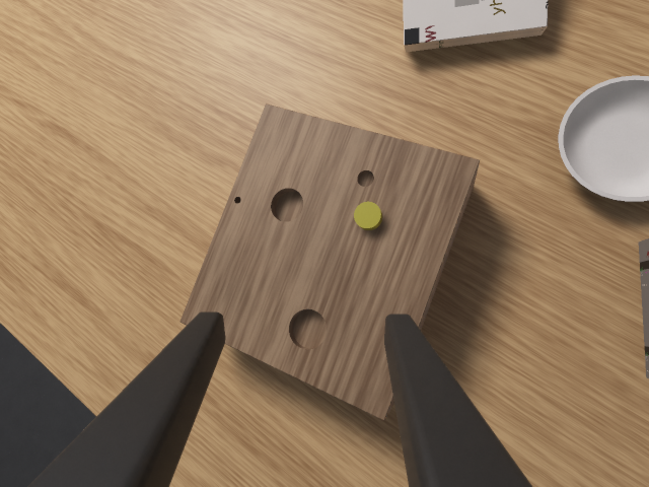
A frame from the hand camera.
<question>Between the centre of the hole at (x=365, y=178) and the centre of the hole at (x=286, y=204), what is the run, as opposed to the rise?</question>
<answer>0.057 m</answer>
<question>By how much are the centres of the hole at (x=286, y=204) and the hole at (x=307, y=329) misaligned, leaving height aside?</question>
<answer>0.085 m</answer>
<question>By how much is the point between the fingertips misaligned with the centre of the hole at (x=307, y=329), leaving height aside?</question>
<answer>0.040 m</answer>
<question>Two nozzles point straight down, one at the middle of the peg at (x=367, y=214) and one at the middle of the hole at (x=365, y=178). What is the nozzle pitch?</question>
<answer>0.026 m</answer>
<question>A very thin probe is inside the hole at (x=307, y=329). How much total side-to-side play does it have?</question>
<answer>0.026 m</answer>
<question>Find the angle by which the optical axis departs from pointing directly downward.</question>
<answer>18°</answer>
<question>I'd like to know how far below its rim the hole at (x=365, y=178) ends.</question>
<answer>0.006 m</answer>
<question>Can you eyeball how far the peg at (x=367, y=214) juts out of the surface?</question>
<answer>0.007 m</answer>
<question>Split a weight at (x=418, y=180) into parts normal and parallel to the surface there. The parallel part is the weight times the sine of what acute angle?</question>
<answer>0°</answer>
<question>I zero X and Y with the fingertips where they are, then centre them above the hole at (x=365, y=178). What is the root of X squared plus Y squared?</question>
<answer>0.092 m</answer>
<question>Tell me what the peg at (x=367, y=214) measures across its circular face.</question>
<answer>0.017 m</answer>
